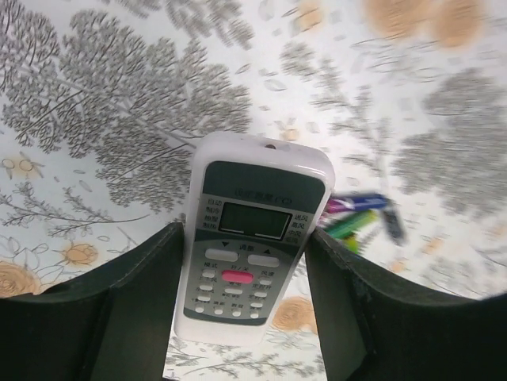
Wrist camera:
Measured across, the longer white remote comes to 51 millimetres.
The z-distance from the camera to the longer white remote is 114 millimetres.
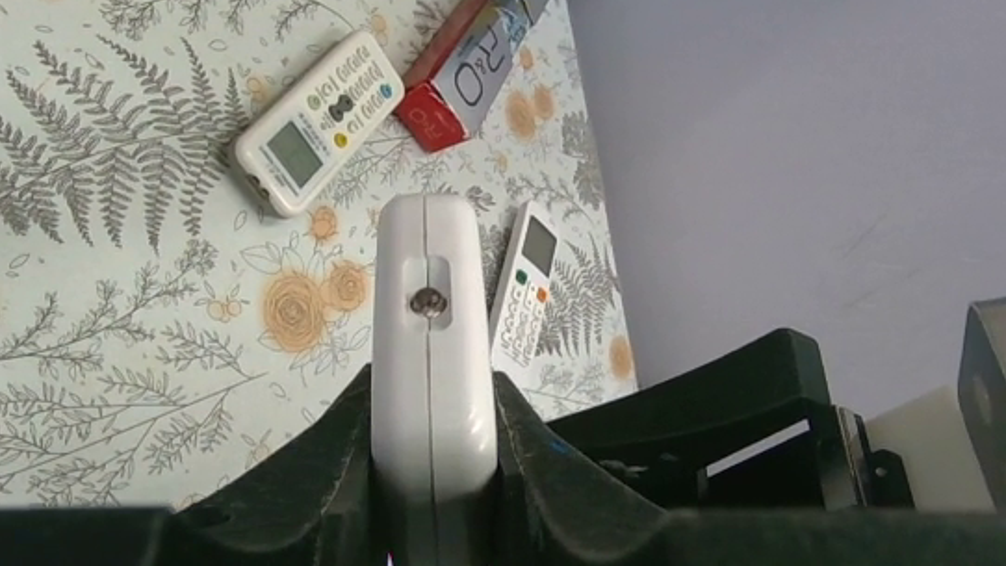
Measured across, the small white remote at 305,138 comes to 48 millimetres.
The z-distance from the camera to the small white remote at 305,138 is 386 millimetres.
